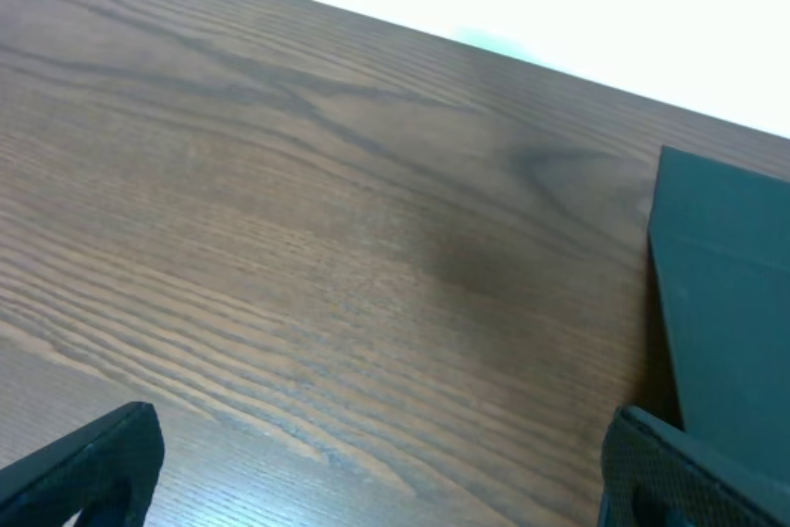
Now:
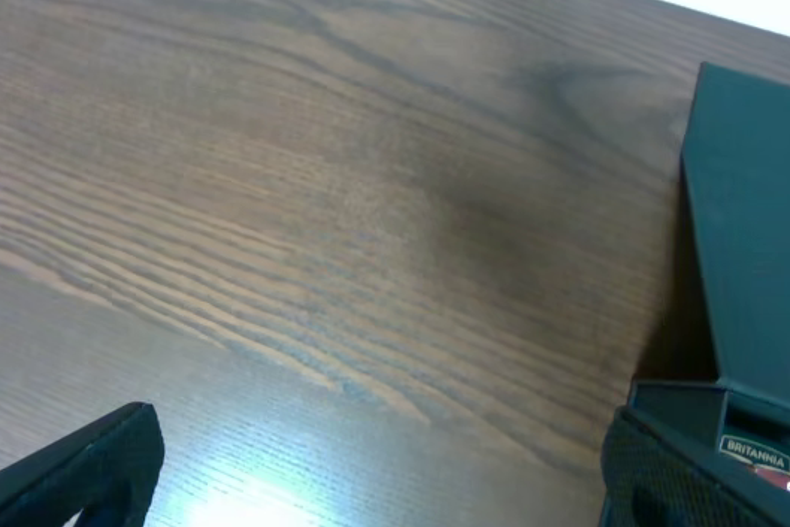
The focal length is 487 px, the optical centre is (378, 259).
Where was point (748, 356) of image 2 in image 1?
[715, 430]
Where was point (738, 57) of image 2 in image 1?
[695, 142]
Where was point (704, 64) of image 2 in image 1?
[664, 148]
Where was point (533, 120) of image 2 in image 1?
[510, 198]
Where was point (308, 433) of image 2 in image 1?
[294, 506]
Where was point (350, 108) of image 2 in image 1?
[339, 186]
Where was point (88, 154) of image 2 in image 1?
[88, 227]
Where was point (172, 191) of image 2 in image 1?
[167, 264]
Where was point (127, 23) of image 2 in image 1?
[132, 105]
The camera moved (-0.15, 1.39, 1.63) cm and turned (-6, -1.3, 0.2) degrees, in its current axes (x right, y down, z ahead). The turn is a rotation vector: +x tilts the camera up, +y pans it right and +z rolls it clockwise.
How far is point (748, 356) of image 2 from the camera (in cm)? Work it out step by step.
In image 1: (715, 430)
Lens distortion: small
Without the rotation = (715, 430) rotated by (6, 1.3, -0.2) degrees = (721, 376)
Disparity in x = 721 - 748 = -27 px
Pixels from centre = 721 - 378 = 343 px
Depth = (focal length * move right - pixels from centre * move ahead) / disparity = (487 * (-0.15) - 343 * 1.63) / (-27) = (-73.05 - 559.09) / (-27) = -632.14 / (-27) = 23.4 cm
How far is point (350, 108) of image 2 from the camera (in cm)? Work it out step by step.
In image 1: (339, 186)
Lens distortion: small
Without the rotation = (339, 186) rotated by (6, 1.3, -0.2) degrees = (349, 133)
Disparity in y = 133 - 108 = 25 px
Pixels from centre = 133 - 259 = -126 px
Depth = (focal length * move down - pixels from centre * move ahead) / disparity = (487 * 1.39 - (-126) * 1.63) / 25 = (676.93 - (-205.38)) / 25 = 882.31 / 25 = 35.3 cm
